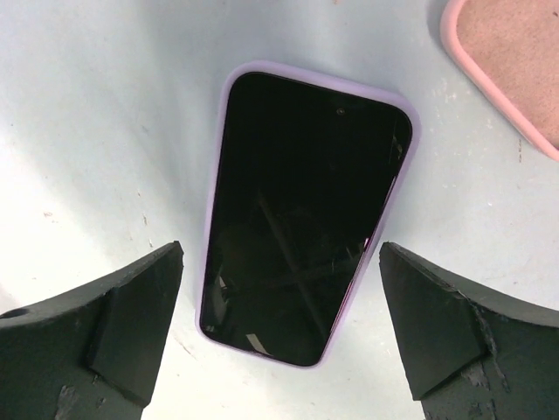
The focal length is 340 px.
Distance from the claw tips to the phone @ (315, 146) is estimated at 47 millimeters.
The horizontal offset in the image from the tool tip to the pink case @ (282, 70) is 1 millimeter to the right.
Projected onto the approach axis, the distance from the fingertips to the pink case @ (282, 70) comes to 43 millimeters.
